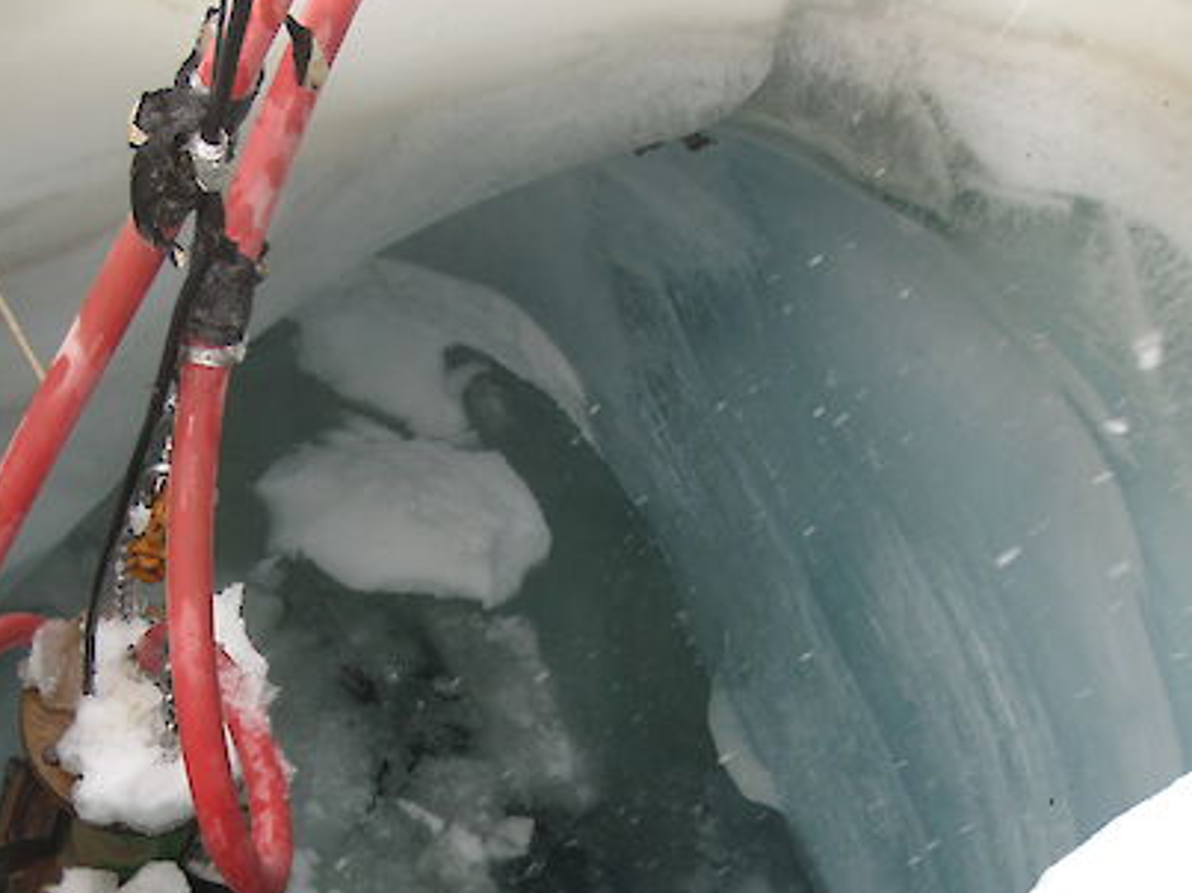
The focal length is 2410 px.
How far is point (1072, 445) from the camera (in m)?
2.097
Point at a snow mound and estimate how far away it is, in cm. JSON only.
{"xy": [406, 515], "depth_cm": 290.6}
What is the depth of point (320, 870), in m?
2.749
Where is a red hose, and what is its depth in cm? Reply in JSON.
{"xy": [199, 666], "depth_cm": 168.4}
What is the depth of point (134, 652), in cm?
182.9
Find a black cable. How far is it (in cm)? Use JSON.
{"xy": [155, 421], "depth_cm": 170.1}
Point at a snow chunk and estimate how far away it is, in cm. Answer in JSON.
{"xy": [415, 341], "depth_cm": 296.8}
